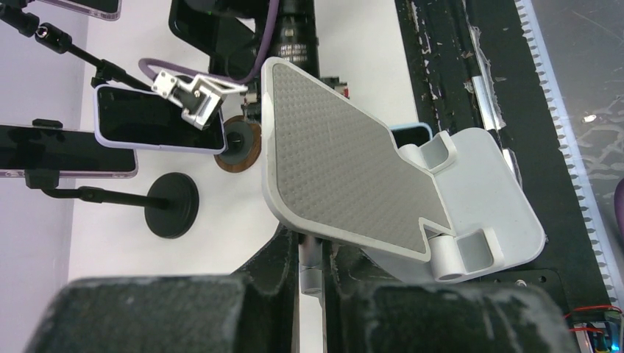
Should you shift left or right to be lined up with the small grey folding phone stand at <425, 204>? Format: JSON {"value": "right"}
